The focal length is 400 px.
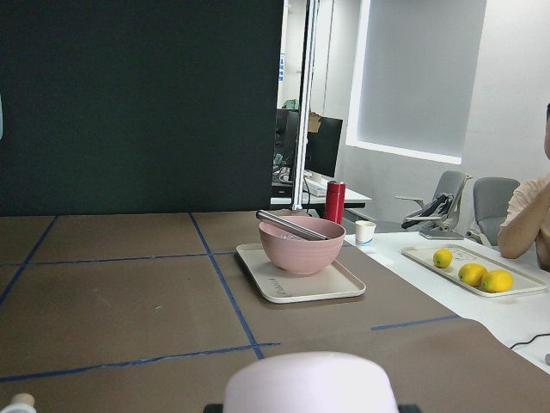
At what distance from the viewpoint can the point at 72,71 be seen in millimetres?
1146

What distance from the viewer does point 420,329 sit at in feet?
2.267

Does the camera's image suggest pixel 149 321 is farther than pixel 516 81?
No

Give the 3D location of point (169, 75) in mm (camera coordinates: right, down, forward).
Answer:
(-331, -404, 1237)

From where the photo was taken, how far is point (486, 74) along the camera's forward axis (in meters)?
2.891

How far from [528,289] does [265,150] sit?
91.0 cm

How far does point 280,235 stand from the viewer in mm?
923

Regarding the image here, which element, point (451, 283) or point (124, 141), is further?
point (124, 141)

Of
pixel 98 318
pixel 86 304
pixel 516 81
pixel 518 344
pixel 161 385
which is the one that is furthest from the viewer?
pixel 516 81

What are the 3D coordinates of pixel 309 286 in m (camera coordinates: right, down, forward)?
(0.070, 0.170, 0.824)

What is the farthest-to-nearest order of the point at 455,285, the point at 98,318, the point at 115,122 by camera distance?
the point at 115,122, the point at 455,285, the point at 98,318

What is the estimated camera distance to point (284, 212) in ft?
4.571

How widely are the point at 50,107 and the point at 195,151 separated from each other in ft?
1.426

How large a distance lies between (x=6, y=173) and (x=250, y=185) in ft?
2.428

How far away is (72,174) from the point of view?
3.954 ft

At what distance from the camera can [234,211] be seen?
1404mm

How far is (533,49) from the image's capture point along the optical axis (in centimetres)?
256.7

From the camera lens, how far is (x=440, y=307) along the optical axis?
77.6 cm

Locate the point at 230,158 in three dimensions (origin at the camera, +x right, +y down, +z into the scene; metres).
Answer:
(-0.156, -0.160, 1.368)

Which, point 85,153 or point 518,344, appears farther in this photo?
point 85,153

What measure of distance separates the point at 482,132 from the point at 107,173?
8.818 ft

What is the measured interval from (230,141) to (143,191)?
330 millimetres

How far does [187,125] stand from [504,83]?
2.450 m
